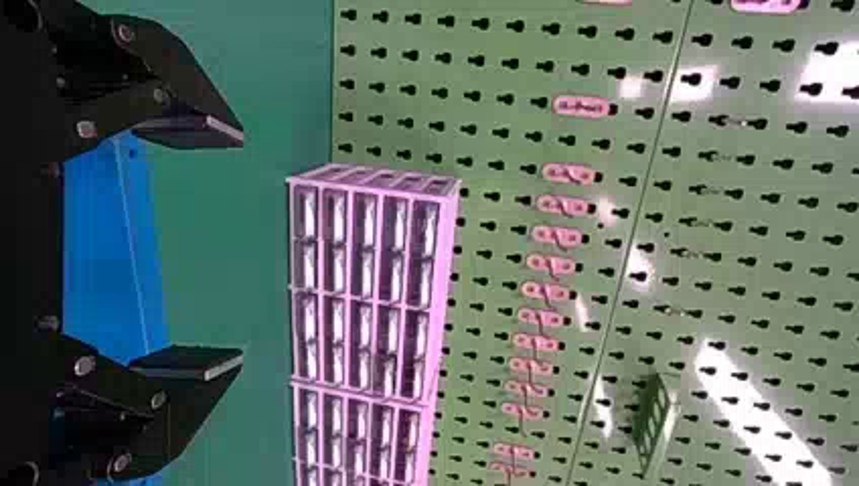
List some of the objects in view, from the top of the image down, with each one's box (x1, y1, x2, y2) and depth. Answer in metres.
green pegboard: [334, 0, 859, 486]; 0.622 m
pink pegboard hook: [553, 95, 612, 119]; 0.638 m
pink pegboard hook: [543, 162, 598, 186]; 0.675 m
pink storage rack: [288, 164, 460, 486]; 0.601 m
pink pegboard hook: [537, 194, 592, 217]; 0.690 m
pink pegboard hook: [533, 225, 583, 249]; 0.703 m
pink pegboard hook: [527, 253, 577, 277]; 0.720 m
pink pegboard hook: [521, 281, 573, 302]; 0.738 m
pink pegboard hook: [519, 308, 565, 328]; 0.750 m
pink pegboard hook: [513, 334, 561, 352]; 0.773 m
pink pegboard hook: [511, 358, 553, 377]; 0.789 m
green metal bracket: [632, 373, 679, 478]; 0.721 m
pink pegboard hook: [504, 381, 549, 399]; 0.806 m
pink pegboard hook: [500, 403, 547, 421]; 0.823 m
pink pegboard hook: [492, 441, 537, 460]; 0.854 m

